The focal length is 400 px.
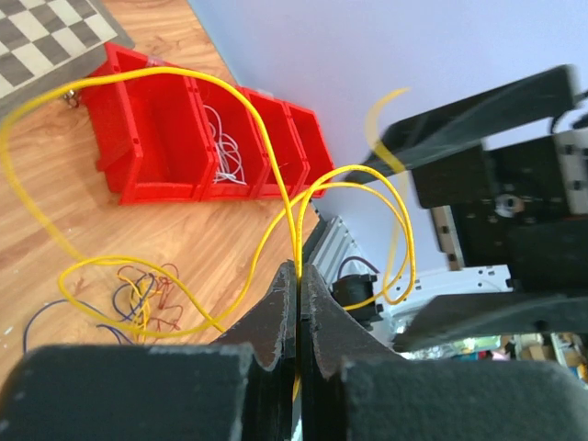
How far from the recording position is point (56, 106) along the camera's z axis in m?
0.46

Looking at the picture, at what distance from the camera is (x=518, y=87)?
19.5cm

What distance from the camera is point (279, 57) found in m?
0.83

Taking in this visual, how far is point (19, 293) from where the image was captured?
0.37 m

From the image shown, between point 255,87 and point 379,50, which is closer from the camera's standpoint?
point 379,50

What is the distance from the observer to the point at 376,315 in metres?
0.61

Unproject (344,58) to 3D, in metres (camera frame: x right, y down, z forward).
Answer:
(0.101, -0.320, 0.783)

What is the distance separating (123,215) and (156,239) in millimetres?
51

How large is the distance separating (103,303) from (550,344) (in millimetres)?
5023

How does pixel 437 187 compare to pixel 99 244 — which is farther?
pixel 99 244

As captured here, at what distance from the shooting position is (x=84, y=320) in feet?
1.33

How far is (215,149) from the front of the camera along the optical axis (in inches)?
21.36

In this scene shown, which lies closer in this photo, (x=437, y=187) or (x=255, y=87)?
(x=437, y=187)

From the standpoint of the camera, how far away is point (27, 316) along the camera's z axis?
36.6 centimetres

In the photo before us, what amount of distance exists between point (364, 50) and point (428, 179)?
0.59 metres

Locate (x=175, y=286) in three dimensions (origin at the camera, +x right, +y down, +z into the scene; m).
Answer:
(-0.151, 0.084, 0.511)

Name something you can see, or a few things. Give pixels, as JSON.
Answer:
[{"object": "thin yellow cable", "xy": [153, 70]}]

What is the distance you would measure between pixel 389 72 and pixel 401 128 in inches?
23.14
